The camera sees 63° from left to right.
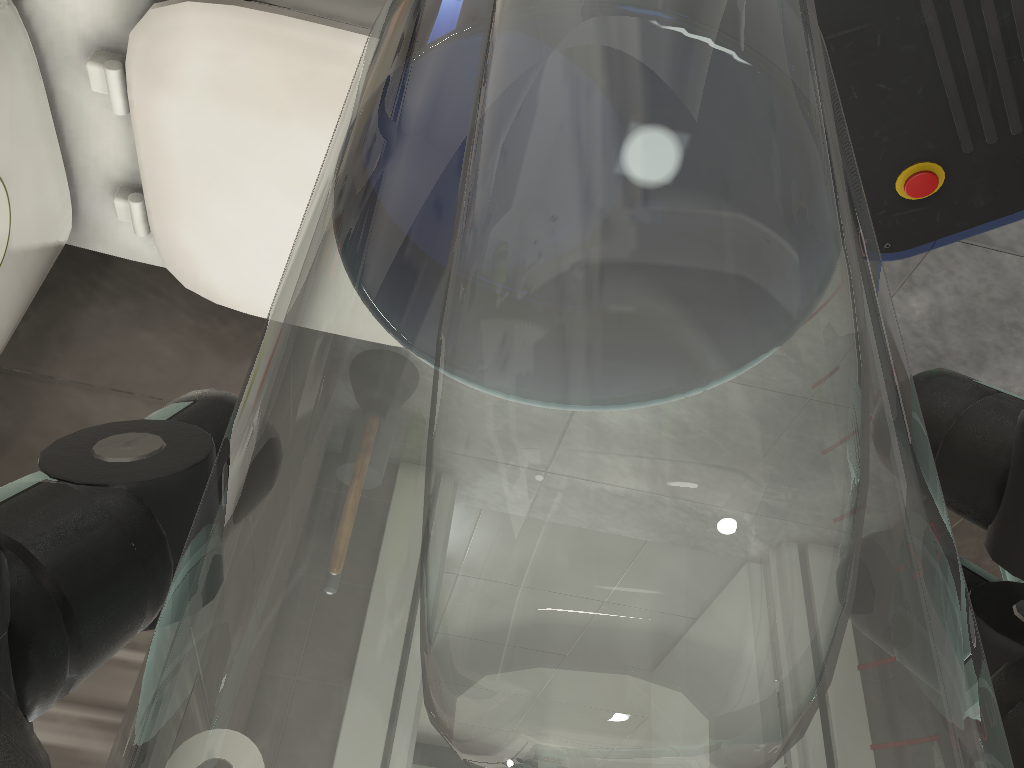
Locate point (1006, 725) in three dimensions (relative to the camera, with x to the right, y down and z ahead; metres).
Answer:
(0.067, 0.046, 0.114)

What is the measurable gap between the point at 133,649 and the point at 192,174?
17.09 inches

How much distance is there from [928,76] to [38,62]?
2.689 ft

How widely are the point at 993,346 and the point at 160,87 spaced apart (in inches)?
52.28

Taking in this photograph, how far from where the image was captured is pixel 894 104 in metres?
0.822

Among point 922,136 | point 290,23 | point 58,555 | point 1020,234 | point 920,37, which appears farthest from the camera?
point 1020,234

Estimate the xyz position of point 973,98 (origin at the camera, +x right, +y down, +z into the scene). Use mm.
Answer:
(445, -275, 810)

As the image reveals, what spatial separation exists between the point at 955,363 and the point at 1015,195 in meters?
0.637

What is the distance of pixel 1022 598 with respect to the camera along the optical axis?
5.15 inches

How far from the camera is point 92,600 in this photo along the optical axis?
0.103 meters

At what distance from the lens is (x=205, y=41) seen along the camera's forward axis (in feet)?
2.216

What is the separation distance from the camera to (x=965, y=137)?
841 mm

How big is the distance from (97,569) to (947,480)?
0.398ft

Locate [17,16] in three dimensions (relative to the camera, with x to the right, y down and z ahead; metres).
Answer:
(-0.410, -0.305, 0.696)

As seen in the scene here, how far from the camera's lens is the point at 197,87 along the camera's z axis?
707 millimetres

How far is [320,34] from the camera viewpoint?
0.664 meters

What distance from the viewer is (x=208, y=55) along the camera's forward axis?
684 millimetres

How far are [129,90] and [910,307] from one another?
1.178 meters

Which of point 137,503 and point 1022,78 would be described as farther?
point 1022,78

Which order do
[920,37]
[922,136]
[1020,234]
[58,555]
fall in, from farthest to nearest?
1. [1020,234]
2. [922,136]
3. [920,37]
4. [58,555]

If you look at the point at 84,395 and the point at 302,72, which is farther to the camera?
the point at 84,395

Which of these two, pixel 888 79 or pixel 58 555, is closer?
pixel 58 555

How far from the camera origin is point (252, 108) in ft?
2.353
